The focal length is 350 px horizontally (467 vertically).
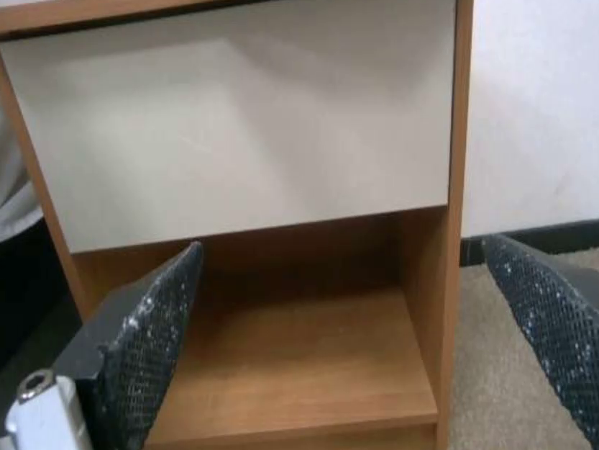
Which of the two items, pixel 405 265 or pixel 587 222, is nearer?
pixel 405 265

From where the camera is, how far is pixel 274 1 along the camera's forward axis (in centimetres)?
27.8

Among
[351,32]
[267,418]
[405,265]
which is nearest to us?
[351,32]

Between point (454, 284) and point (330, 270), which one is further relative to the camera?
point (330, 270)

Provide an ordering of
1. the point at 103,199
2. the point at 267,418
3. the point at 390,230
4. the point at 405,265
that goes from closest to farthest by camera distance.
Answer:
1. the point at 103,199
2. the point at 267,418
3. the point at 405,265
4. the point at 390,230

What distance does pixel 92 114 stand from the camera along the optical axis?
1.044ft

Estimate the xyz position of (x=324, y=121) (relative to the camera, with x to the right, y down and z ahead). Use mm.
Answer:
(23, -69, 310)

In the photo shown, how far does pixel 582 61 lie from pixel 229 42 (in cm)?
64.8

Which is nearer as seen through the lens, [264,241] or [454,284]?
[454,284]

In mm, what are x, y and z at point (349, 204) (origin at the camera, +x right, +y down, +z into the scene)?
(48, -14, 336)

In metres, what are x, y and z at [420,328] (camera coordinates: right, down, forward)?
(0.172, 0.110, 0.489)

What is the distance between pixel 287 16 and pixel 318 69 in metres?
0.040

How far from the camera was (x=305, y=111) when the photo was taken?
30.8cm

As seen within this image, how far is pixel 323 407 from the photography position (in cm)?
46.3

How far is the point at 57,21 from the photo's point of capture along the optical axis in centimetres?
27.6

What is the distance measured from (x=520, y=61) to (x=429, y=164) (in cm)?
42.7

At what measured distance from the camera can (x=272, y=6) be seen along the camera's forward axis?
0.279 m

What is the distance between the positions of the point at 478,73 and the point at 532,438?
44.6cm

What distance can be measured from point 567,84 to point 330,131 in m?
0.562

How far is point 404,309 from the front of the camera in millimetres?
561

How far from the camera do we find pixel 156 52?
29.7 cm

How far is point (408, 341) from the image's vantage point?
0.516m

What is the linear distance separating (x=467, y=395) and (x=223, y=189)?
0.438 m
